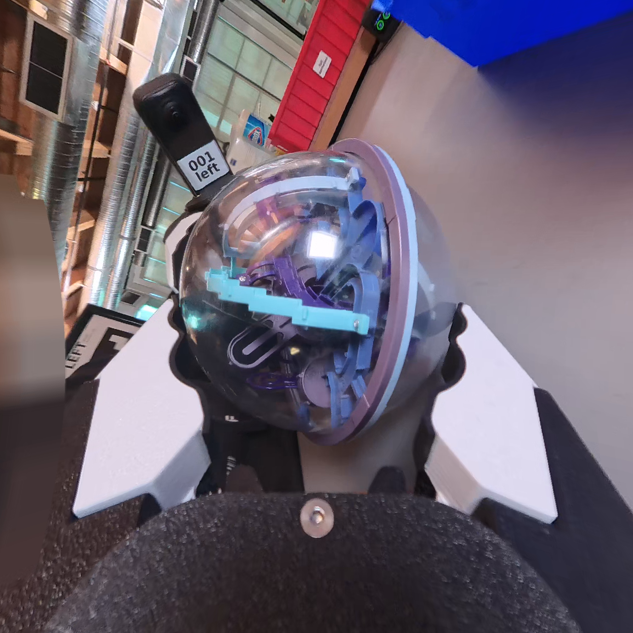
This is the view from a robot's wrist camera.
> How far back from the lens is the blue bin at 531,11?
16.8 centimetres
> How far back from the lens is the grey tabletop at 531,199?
15.8 centimetres
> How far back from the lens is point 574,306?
12.2 centimetres
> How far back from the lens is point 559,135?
15.6 centimetres
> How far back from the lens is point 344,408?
12.3 centimetres
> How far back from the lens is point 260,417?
14.2 centimetres
